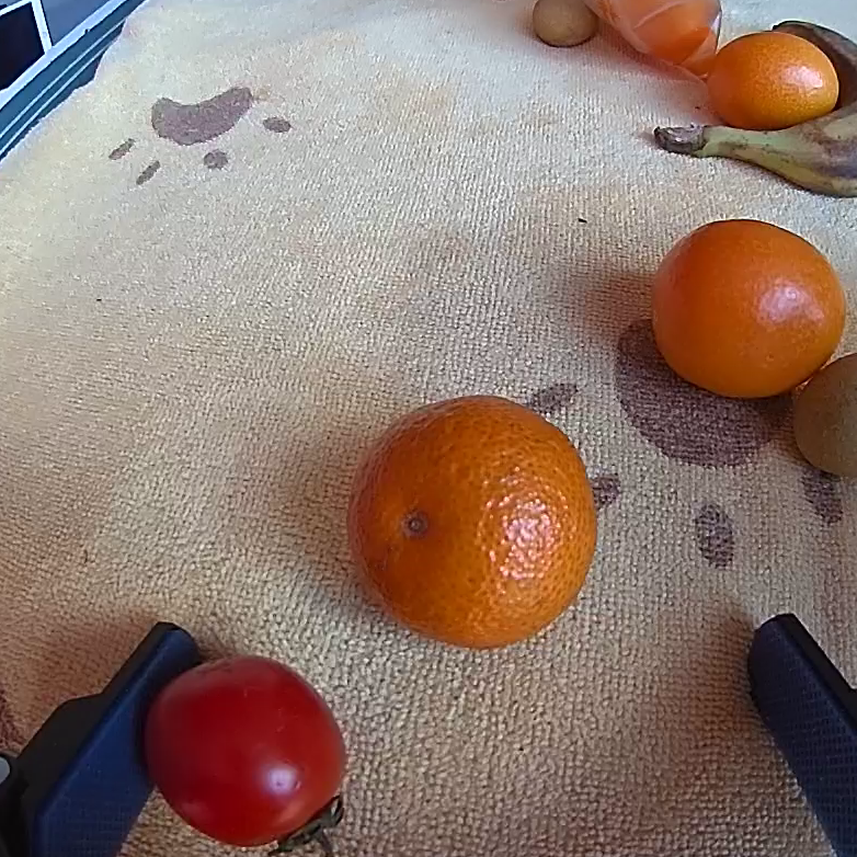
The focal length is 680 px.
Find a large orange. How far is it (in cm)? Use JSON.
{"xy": [472, 518], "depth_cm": 9.3}
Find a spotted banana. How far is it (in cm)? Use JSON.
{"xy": [843, 140], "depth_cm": 17.1}
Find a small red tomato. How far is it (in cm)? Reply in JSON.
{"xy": [246, 751], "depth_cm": 7.9}
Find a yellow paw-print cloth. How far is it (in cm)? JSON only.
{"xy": [262, 239], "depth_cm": 17.6}
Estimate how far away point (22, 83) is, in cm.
29.4
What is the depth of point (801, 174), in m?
0.180
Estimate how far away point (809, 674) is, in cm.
8.8
